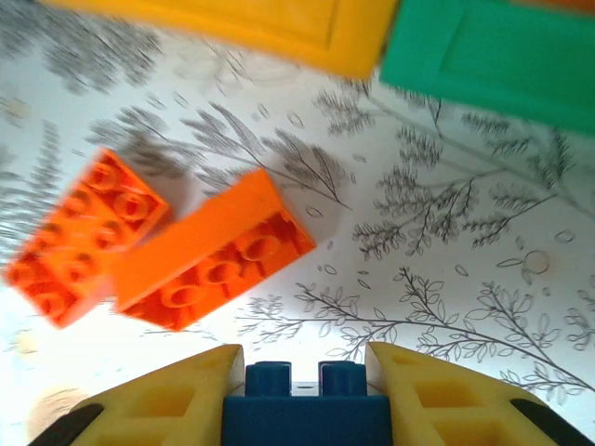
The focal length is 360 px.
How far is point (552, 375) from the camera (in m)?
0.137
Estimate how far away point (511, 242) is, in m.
0.137
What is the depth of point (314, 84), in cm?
14.2
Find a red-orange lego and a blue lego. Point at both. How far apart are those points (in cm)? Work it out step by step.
Red-orange lego: pixel (211, 255), depth ≈ 12.2 cm
Blue lego: pixel (337, 413), depth ≈ 6.7 cm
Offset across the image ≈ 4.4 cm
Depth offset = 12.2 - 6.7 = 5.5 cm
Straight-line distance = √(offset across the image² + depth offset²) = √(4.4² + 5.5²) = 7.0 cm
